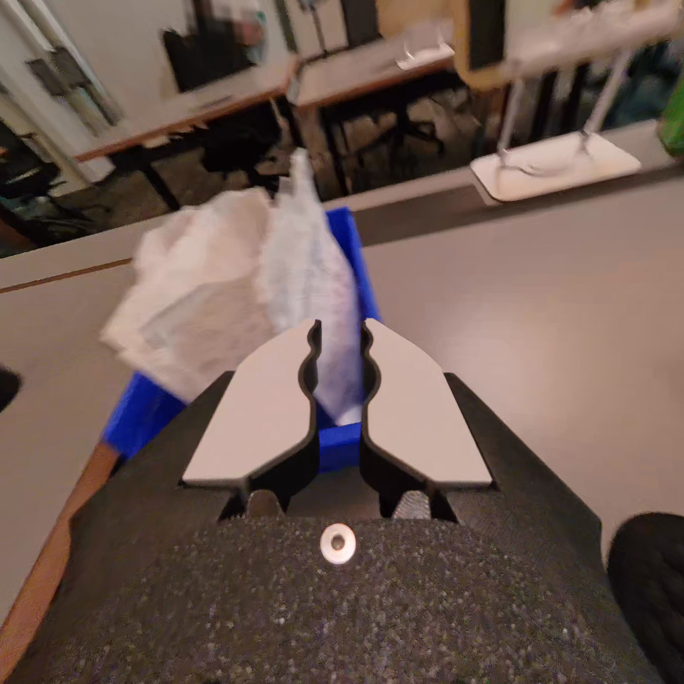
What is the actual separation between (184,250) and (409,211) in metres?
0.446

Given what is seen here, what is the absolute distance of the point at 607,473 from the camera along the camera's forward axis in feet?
0.816

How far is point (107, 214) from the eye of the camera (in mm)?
3230

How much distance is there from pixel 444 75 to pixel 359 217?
4.366 feet

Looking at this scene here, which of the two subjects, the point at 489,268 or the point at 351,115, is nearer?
the point at 489,268

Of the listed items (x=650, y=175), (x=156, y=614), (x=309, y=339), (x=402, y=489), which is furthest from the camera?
(x=650, y=175)

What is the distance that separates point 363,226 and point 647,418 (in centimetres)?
48.5

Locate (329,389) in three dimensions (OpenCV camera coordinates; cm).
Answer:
(-1.1, 4.1, 24.6)

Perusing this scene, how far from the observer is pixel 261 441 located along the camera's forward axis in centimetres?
7.1

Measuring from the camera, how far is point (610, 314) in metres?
0.334

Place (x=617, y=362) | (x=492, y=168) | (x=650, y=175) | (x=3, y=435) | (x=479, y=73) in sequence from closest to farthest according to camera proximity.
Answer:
1. (x=617, y=362)
2. (x=3, y=435)
3. (x=479, y=73)
4. (x=650, y=175)
5. (x=492, y=168)

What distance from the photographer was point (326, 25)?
4725mm

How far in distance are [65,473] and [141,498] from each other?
14.92 inches

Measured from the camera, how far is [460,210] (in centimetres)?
52.3

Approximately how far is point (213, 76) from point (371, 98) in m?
1.416

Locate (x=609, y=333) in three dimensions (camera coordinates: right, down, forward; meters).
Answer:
(0.297, -0.009, 0.321)

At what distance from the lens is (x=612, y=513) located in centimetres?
23.2

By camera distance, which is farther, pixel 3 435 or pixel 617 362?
pixel 3 435

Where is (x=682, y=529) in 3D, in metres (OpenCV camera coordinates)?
(0.243, 0.134, 0.205)

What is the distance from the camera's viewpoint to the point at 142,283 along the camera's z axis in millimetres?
214

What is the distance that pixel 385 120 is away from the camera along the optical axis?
2793mm

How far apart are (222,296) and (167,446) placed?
129 mm
